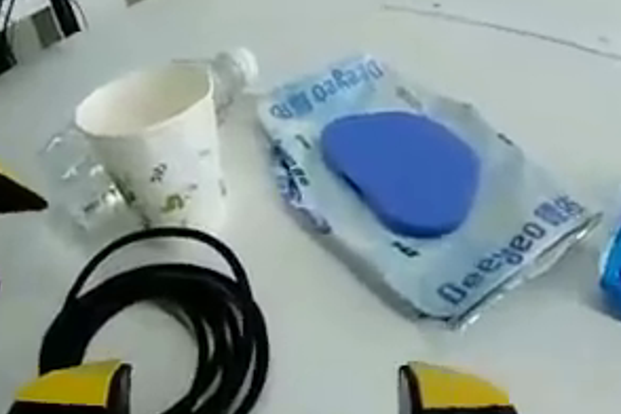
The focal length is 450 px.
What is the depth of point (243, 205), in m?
0.254
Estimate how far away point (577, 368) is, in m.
0.133
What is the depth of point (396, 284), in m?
0.180
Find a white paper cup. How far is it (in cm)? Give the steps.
Pixel: (176, 151)
Edge pixels: (100, 158), (218, 143)
Apparent size = √((218 − 100)² + (158 − 143)²) = 119 px
True size ≈ 5.5 cm
Distance from the camera = focal length × true size / apparent size = 450 × 5.5 / 119 = 20.8 cm
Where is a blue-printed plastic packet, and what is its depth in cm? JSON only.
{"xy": [527, 218], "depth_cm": 17.8}
